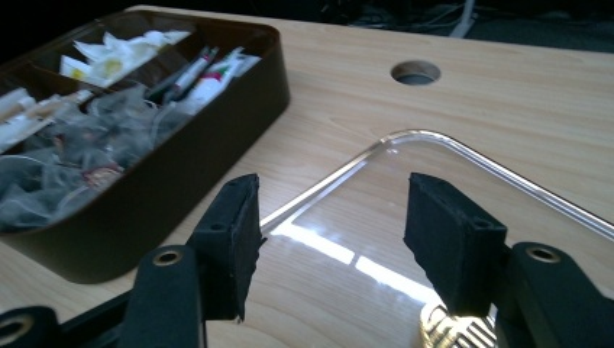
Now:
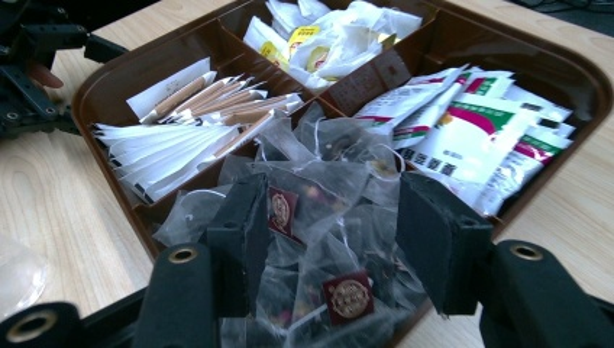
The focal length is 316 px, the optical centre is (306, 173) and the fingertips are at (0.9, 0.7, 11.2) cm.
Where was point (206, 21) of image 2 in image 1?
[18, 64]
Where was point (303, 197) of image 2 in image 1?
[76, 137]
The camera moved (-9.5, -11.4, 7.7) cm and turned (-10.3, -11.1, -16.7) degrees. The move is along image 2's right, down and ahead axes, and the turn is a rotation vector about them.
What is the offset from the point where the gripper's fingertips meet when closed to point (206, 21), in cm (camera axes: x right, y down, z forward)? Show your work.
In image 1: (18, 64)
Lens distortion: small
Corrected for the turn = (18, 64) rotated by (10.3, 11.1, 16.7) degrees = (140, -53)
Parallax in y = -53 - 21 = -74 px
Pixels from centre = -53 - 173 = -226 px
Depth = (focal length * move down - pixels from centre * move ahead) / parallax = (316 * (-11.4) - (-226) * 7.7) / (-74) = (-3602.4 - (-1740.2)) / (-74) = -1862.2 / (-74) = 25.2 cm
Right of the camera = (x - centre x) * depth / focal length = (206 - 306) * 25.2 / 316 = -8.0 cm
Down from the camera = (y - centre y) * depth / focal length = (21 - 173) * 25.2 / 316 = -12.1 cm
From the fingertips = (right, down, depth) - fingertips = (-8.0, -12.1, 25.2) - (0.9, 0.7, 11.2) = (-8.9, -12.8, 14.0) cm
Between the fingers? no
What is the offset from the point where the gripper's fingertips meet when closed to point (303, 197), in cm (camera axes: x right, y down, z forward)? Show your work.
In image 1: (76, 137)
Lens distortion: small
Corrected for the turn = (76, 137) rotated by (10.3, 11.1, 16.7) degrees = (175, 32)
Parallax in y = 32 - 197 = -165 px
Pixels from centre = 32 - 173 = -141 px
Depth = (focal length * move down - pixels from centre * move ahead) / parallax = (316 * (-11.4) - (-141) * 7.7) / (-165) = (-3602.4 - (-1085.7)) / (-165) = -2516.7 / (-165) = 15.3 cm
Right of the camera = (x - centre x) * depth / focal length = (303 - 306) * 15.3 / 316 = -0.1 cm
Down from the camera = (y - centre y) * depth / focal length = (197 - 173) * 15.3 / 316 = 1.2 cm
From the fingertips = (right, down, depth) - fingertips = (-0.1, 1.2, 15.3) - (0.9, 0.7, 11.2) = (-1.0, 0.5, 4.1) cm
Between the fingers? no
